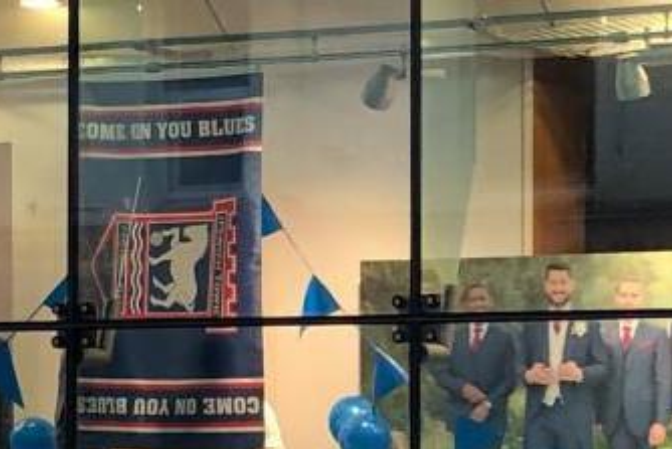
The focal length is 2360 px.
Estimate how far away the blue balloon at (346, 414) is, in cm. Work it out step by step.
Opposite edges: (328, 430), (372, 403)
Actual size ≈ 21.0 cm
Apparent size = √((372 - 328)² + (430 - 403)²) = 52 px
Distance = focal length · actual size / apparent size = 2360 · 21.0 / 52 = 953.1 cm
